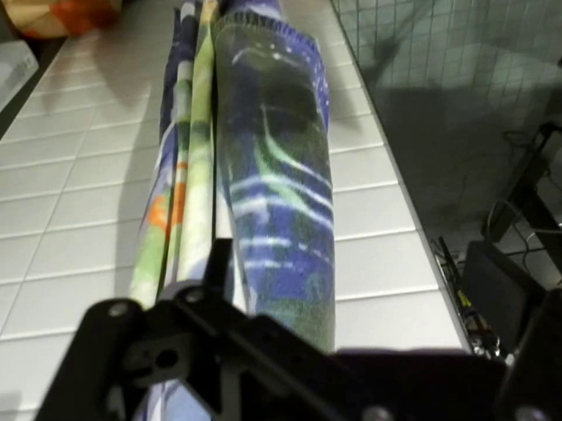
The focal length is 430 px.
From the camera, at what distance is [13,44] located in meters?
0.770

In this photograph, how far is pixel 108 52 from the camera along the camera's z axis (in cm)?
88.3

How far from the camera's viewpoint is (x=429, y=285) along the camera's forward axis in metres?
0.413

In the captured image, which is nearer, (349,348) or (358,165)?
(349,348)

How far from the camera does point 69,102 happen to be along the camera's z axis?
756 mm

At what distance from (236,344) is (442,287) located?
36.2cm

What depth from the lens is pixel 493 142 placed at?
1.496 m

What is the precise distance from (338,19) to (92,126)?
507mm

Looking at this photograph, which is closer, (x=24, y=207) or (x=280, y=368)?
(x=280, y=368)

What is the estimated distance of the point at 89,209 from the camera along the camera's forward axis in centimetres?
55.0

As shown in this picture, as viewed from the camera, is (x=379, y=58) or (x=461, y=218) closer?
(x=379, y=58)

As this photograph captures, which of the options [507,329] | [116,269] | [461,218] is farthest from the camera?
[461,218]

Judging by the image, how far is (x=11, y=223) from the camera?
551 millimetres

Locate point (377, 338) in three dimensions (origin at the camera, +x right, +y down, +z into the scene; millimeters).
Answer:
(86, 113, 382)

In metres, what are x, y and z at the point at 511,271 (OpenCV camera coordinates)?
(0.071, 0.019, 0.134)

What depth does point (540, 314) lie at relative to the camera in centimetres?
10.5

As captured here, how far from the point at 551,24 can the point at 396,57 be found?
42.2 cm

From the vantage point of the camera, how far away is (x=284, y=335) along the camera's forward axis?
0.092 metres

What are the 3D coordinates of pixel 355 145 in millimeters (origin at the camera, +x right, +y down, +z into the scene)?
(99, -87, 574)

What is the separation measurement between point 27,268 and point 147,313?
1.507 ft

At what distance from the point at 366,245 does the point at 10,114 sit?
2.136 feet

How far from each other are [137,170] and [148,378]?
1.706 feet

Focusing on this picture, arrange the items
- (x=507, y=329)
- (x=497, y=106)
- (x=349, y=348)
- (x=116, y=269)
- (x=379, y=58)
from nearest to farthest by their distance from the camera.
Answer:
(x=507, y=329) → (x=349, y=348) → (x=116, y=269) → (x=379, y=58) → (x=497, y=106)
